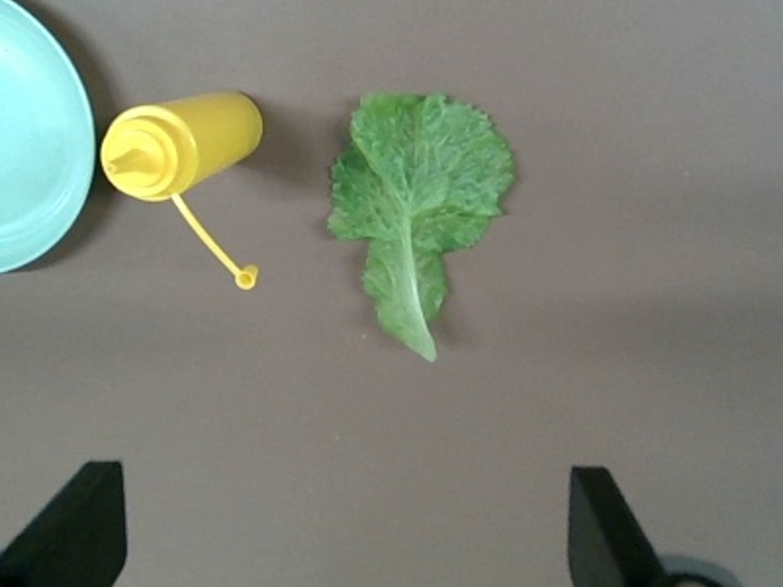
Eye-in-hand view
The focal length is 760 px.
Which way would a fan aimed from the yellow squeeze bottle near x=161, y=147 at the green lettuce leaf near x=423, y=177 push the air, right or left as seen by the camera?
right
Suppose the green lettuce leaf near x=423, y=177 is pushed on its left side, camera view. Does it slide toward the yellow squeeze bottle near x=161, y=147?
no
